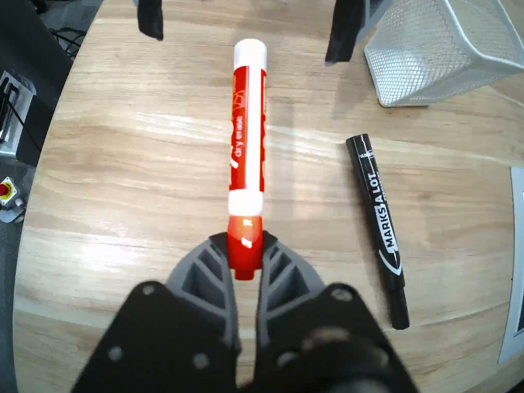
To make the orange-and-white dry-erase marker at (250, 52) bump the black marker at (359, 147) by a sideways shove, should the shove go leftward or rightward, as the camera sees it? Rightward.
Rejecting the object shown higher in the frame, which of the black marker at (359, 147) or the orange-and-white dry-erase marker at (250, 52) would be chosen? The black marker.
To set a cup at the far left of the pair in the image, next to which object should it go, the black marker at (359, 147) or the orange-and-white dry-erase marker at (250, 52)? The orange-and-white dry-erase marker.
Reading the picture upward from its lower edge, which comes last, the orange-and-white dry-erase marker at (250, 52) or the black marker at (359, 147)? The orange-and-white dry-erase marker.
